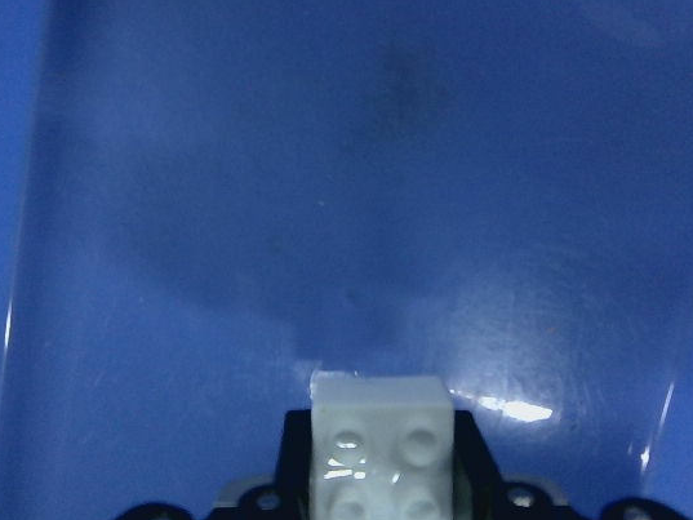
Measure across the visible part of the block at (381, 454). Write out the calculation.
Real size ≈ 3.1 cm
Edge pixels: (313, 454), (451, 456)
Size in the image = √((451 - 313)² + (456 - 454)²) = 138 px
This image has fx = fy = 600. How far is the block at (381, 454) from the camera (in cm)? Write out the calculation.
Depth = focal length · real size / size in the image = 600 · 3.1 / 138 = 13.5 cm
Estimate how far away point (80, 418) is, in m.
0.214
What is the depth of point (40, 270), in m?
0.205
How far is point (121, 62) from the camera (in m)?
0.196
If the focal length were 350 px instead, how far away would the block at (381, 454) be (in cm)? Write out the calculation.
Depth = focal length · real size / size in the image = 350 · 3.1 / 138 = 7.9 cm
